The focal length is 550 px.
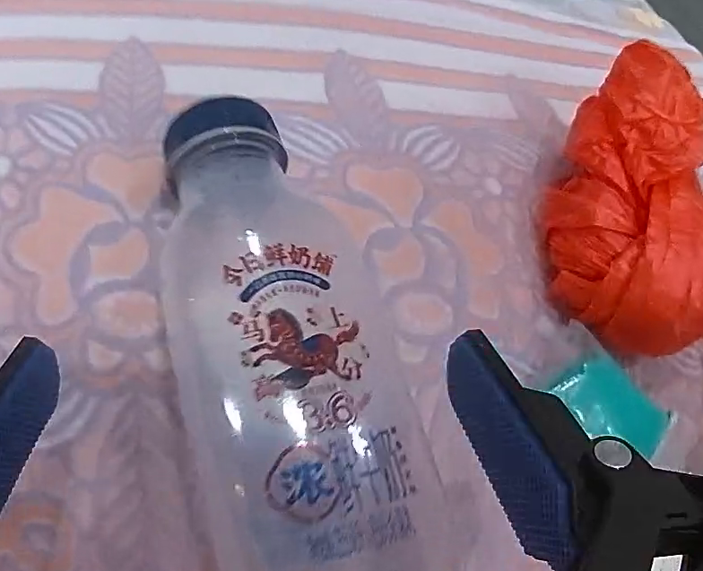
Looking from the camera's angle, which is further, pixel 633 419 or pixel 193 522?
pixel 633 419

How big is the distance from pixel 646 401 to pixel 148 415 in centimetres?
16.4

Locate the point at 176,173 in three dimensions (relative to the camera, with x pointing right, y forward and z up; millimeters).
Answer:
(-55, 165, 35)

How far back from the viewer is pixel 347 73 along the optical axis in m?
0.25

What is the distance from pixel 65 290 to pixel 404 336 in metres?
0.11

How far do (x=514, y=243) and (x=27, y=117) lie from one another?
0.21m

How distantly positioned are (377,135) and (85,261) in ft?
0.43

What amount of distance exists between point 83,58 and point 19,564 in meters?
0.20

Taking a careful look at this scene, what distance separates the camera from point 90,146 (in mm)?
187

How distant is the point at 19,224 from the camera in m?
0.16

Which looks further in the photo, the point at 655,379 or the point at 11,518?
the point at 655,379

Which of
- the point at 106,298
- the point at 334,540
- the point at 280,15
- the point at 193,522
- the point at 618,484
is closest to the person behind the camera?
the point at 618,484

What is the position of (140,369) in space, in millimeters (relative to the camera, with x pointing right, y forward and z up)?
(-62, 156, -27)

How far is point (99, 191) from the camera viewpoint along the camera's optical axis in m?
0.18

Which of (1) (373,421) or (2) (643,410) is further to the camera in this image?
(2) (643,410)

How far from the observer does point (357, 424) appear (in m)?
0.12

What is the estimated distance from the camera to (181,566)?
0.437 ft

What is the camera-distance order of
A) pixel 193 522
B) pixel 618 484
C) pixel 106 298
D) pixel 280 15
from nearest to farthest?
pixel 618 484, pixel 193 522, pixel 106 298, pixel 280 15

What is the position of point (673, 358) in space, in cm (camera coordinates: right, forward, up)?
(14.7, 22.0, -3.8)

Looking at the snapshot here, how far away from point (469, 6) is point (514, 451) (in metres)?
0.30

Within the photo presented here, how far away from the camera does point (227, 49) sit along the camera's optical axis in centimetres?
23.3

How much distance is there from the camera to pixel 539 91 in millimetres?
285

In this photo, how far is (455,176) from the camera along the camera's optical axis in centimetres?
23.2
